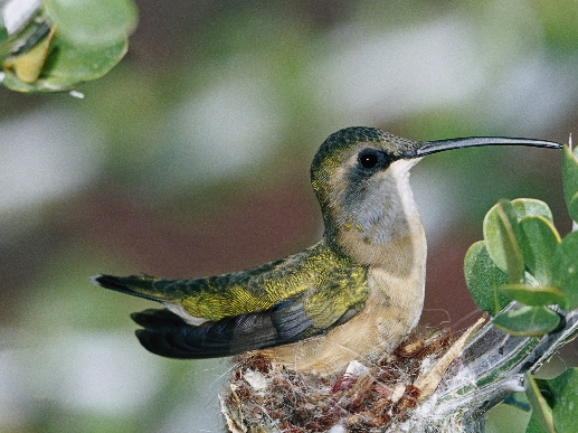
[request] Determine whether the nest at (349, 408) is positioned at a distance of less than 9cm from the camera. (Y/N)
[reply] N.
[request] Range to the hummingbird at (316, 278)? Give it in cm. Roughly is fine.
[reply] ~20cm.
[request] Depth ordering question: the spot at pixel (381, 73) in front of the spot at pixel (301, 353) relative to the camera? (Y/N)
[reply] N.
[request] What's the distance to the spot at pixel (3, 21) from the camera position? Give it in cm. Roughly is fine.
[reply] ~13cm.
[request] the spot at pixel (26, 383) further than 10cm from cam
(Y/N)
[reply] Y.
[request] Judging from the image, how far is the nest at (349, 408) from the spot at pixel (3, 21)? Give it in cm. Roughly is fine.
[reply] ~8cm.
